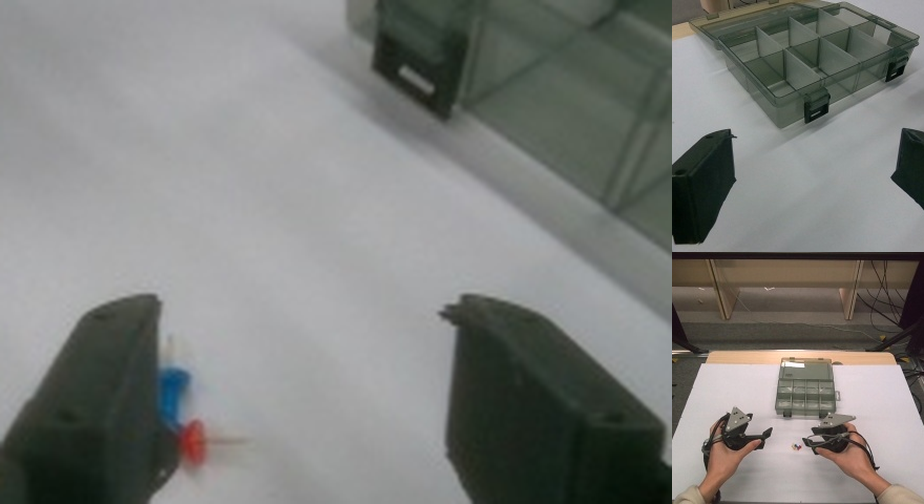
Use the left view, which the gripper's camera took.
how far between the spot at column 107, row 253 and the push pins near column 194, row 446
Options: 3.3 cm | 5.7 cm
5.7 cm
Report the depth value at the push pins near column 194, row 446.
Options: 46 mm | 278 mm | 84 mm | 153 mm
153 mm
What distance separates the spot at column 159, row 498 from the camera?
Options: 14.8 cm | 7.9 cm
14.8 cm
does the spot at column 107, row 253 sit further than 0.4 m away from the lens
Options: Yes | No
No
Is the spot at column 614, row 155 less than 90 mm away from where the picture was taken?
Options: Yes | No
No
